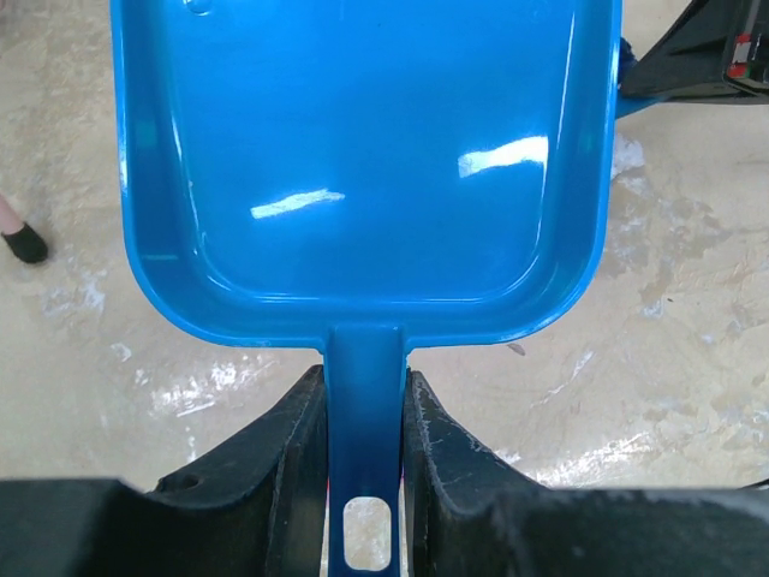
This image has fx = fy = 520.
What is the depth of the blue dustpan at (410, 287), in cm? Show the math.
True span ≈ 10.8 cm
Edges: (142, 287), (585, 287)
Span in the image = 585 - 142 = 443 px
Depth = focal length * true span / span in the image = 520 * 10.8 / 443 = 12.7 cm
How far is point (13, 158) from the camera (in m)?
0.370
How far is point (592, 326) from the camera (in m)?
0.384
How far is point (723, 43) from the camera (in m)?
0.272
